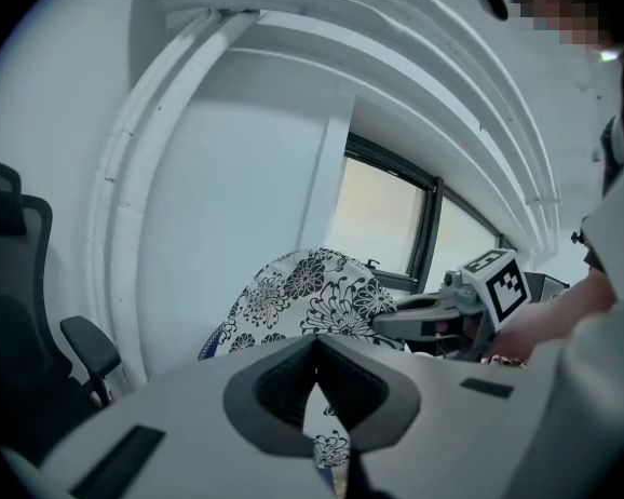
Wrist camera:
Looking through the camera, the spot at pixel column 170, row 161 is about 50.8 cm away.
Seen from the camera, the spot at pixel column 177, row 163 lies at a depth of 51.7 cm.
From the camera's viewpoint, the farther of the spot at pixel column 187, row 156 and the spot at pixel column 365, row 373 is the spot at pixel column 187, row 156.
